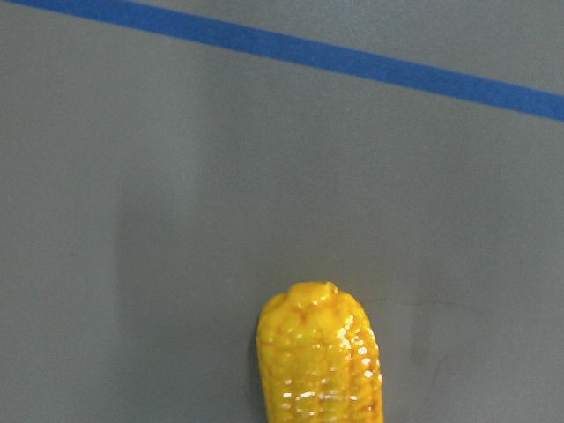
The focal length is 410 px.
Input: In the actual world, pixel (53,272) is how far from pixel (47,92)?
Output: Approximately 7.5 cm.
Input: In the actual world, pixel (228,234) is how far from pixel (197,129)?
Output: Approximately 4.5 cm.
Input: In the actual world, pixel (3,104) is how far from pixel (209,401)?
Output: Approximately 15.3 cm.
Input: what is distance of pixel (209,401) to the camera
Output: Approximately 18.0 cm.
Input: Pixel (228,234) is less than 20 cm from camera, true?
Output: Yes.
